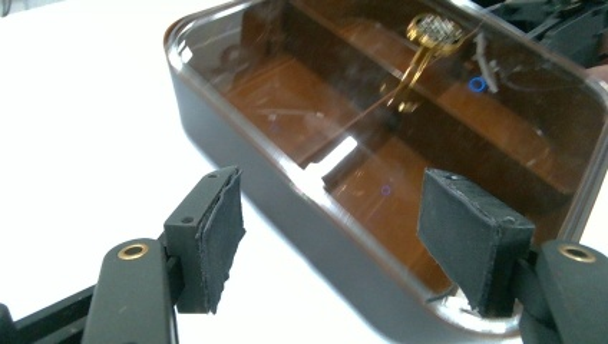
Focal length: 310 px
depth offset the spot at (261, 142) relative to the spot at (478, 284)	88mm
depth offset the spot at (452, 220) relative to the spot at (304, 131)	-163mm
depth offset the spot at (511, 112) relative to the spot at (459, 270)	208mm
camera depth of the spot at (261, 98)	257mm
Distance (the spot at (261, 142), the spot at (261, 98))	108mm
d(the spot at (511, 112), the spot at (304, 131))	198mm
